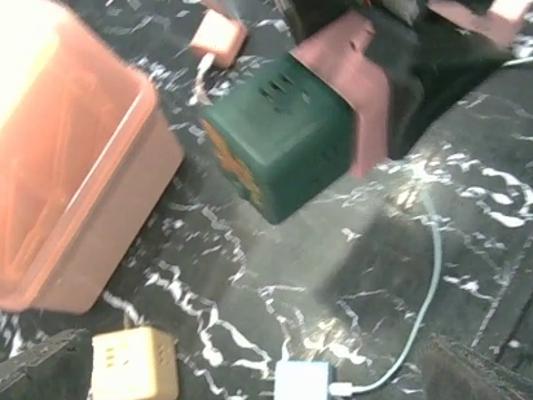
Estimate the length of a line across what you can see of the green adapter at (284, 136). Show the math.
True size: about 6.5 cm
Edge pixels: (243, 83), (324, 188)
Size in pixels = sqrt((324 - 243)^2 + (188 - 83)^2) = 133 px
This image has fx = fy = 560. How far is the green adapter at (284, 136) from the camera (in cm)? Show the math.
Depth = focal length * true size / size in pixels = 560 * 6.5 / 133 = 27.4 cm
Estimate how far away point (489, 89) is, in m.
0.488
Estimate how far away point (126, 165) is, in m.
0.455
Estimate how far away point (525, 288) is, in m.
0.443
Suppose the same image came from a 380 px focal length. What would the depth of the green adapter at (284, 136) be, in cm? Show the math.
Depth = focal length * true size / size in pixels = 380 * 6.5 / 133 = 18.6 cm
